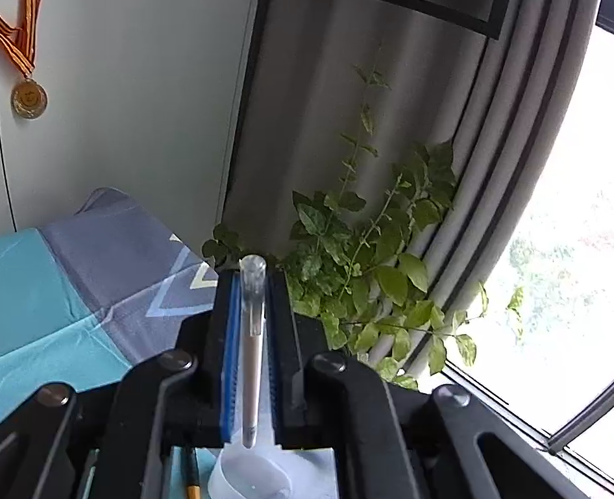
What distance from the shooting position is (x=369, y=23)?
657 mm

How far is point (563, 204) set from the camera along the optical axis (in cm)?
70.1

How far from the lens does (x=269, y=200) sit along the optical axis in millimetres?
1003

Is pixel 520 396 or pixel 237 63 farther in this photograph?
pixel 520 396

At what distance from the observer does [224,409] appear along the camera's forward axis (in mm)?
75

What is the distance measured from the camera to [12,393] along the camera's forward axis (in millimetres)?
274

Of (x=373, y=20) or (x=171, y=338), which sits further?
(x=373, y=20)

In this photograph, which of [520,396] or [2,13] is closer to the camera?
[2,13]

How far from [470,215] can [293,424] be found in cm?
70.5

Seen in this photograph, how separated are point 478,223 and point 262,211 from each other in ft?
1.832

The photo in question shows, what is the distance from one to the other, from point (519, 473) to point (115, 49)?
0.720m

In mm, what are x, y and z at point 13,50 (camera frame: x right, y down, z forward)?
(-425, -275, 408)

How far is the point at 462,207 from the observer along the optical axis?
2.266ft

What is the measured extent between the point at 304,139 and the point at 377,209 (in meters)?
0.235

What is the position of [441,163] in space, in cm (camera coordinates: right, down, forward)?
(24.5, -14.7, 68.0)

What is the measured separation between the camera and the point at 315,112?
2.658ft

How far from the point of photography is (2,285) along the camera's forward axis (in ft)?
1.156
